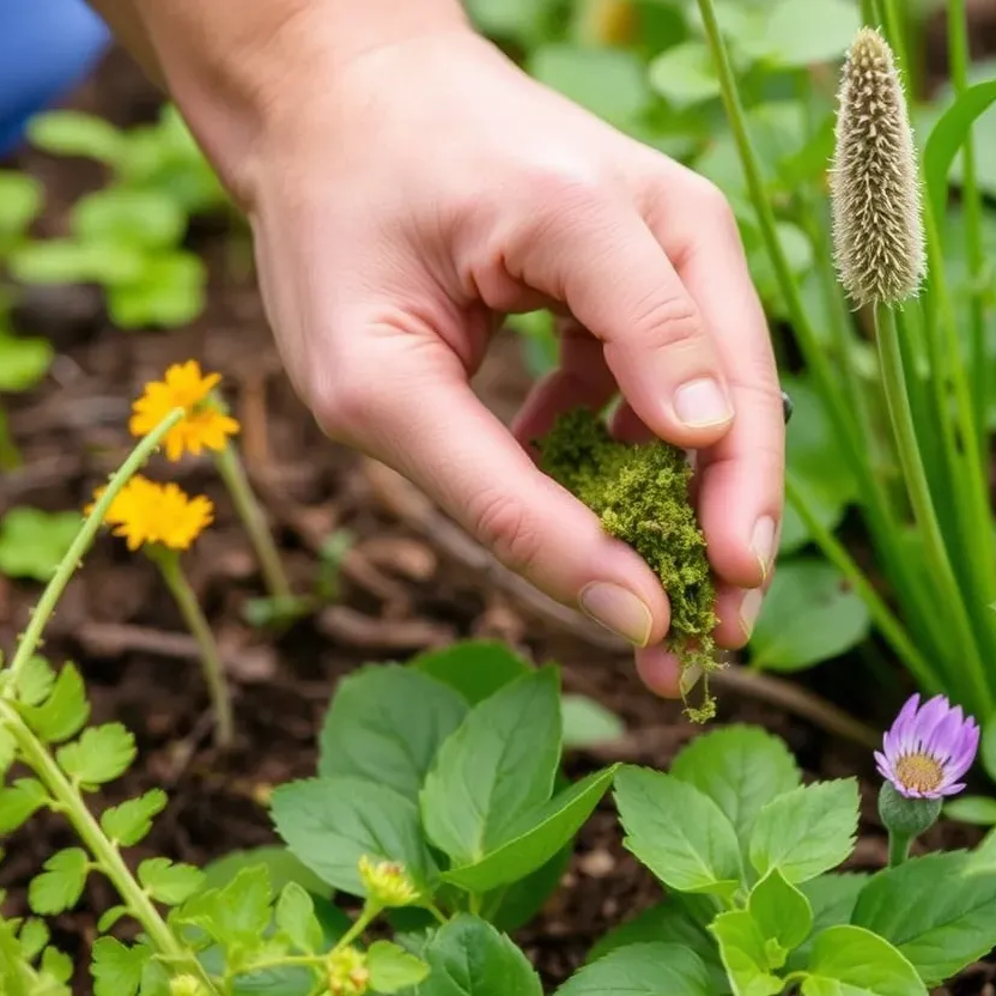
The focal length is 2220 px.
1. Tell me the distance from the camera to the clump of green moss. Use mm. Leave out the unit.
572
2. Let me know whether pixel <389, 369> is farther from the camera than 360 millimeters.
yes
3. If you measured from the camera, would the dried flower head at <876, 180> or pixel <407, 59> be closer?
dried flower head at <876, 180>
4. Estimate the camera's range to the green leaf at <945, 912>. Use mm. Leave out the unit.
549
5. Pixel <812, 834> is how far from the camera? Use mm. Leave out the unit.
550
6. Need depth of pixel <393, 109> from the camera. Use mm. Leave out the unit.
618
7. Based on this photo, what's the distance between the green leaf at <945, 912> and pixel <393, 109>? Use mm. Leave out the unit.
265
